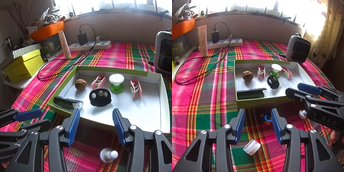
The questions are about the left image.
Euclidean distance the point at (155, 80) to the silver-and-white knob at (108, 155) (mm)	202
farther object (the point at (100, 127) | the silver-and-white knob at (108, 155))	point at (100, 127)
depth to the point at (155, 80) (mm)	174
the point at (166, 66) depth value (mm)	176
